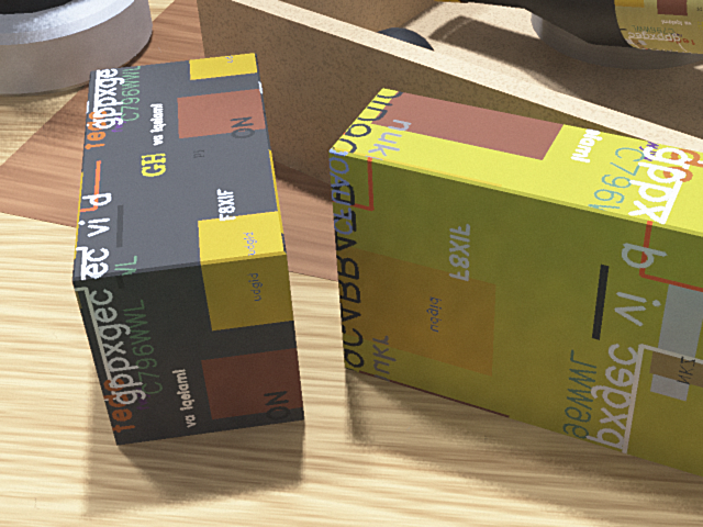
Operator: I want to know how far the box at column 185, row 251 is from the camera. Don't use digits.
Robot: thirty-four centimetres
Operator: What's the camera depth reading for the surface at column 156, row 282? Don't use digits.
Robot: thirty-three centimetres
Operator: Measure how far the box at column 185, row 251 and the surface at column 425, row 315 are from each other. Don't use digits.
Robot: eight centimetres
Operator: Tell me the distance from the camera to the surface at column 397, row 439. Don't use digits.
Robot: thirty-seven centimetres
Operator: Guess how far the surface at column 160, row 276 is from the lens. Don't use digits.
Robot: thirty-three centimetres
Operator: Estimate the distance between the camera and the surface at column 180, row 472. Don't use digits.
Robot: thirty-seven centimetres
